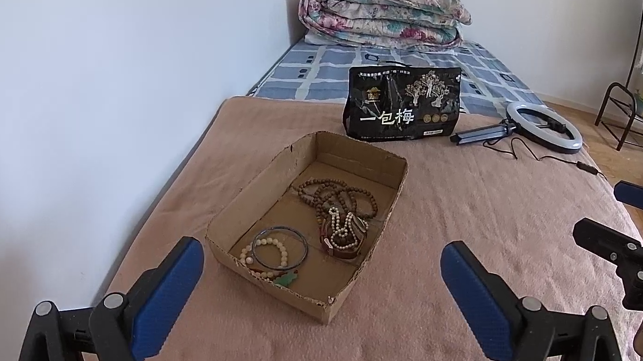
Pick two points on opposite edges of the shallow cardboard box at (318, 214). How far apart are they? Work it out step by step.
Actual size: about 18.4 cm
Opposite edges: (257, 176), (373, 249)
Size in the image = sqrt((373 - 257)^2 + (249 - 176)^2) = 137 px
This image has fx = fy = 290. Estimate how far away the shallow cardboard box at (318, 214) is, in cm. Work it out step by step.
Distance from the camera = focal length * actual size / size in the image = 290 * 18.4 / 137 = 38.9 cm
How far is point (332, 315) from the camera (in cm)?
27.0
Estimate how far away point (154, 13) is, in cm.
36.9
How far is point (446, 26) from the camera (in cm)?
105.5
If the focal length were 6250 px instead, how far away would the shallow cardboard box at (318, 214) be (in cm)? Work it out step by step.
Distance from the camera = focal length * actual size / size in the image = 6250 * 18.4 / 137 = 839.4 cm
